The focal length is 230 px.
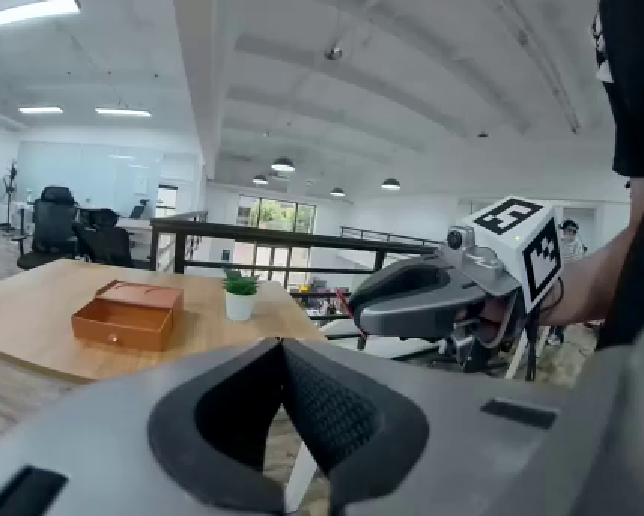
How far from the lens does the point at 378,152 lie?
6.721 m

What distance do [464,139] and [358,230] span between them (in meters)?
4.105

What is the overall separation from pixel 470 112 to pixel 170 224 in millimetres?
5788

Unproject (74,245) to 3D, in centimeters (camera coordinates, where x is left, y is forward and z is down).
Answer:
(251.4, 152.1, -3.8)

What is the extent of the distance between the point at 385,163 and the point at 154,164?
22.545 feet

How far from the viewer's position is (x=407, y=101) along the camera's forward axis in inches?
155.75

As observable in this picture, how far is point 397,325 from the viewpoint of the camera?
16.9cm

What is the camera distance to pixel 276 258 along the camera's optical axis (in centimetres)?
706.3

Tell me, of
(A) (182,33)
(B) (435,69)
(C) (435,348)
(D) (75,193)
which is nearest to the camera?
(A) (182,33)

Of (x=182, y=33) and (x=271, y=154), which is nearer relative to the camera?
(x=182, y=33)

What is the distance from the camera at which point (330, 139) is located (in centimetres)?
605.2

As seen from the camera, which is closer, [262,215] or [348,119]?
[348,119]

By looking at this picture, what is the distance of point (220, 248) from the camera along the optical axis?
19.602ft

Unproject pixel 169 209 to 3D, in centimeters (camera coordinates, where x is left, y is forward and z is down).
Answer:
(387.0, 487.9, -117.1)

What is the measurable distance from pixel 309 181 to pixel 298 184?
377mm

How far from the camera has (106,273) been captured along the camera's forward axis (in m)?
0.776

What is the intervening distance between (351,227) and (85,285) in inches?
288.14

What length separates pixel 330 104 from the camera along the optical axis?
171.03 inches

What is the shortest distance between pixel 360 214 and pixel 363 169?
4.985ft

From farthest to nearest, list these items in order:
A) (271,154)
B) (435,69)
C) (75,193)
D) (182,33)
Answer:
(271,154) > (75,193) > (435,69) > (182,33)

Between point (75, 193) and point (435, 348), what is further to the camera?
point (75, 193)

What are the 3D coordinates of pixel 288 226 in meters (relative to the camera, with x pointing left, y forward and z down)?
(1.082, 7.216, -1.016)

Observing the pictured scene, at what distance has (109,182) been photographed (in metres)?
3.804
